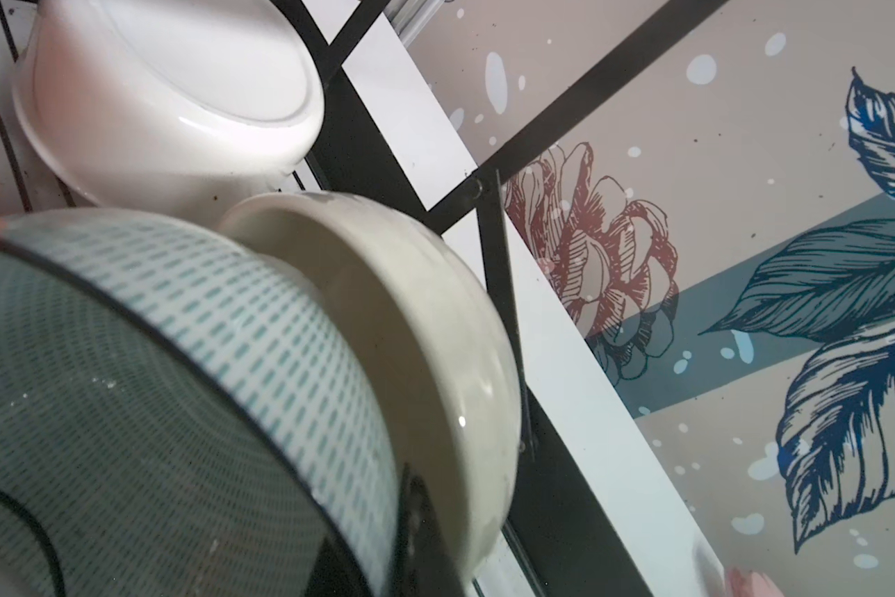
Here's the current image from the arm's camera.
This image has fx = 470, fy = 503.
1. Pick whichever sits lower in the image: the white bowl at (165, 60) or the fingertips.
The fingertips.
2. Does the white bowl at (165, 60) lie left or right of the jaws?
Left.
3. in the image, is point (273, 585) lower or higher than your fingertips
Lower.
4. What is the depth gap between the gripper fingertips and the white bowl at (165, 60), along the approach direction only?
3.8 inches.
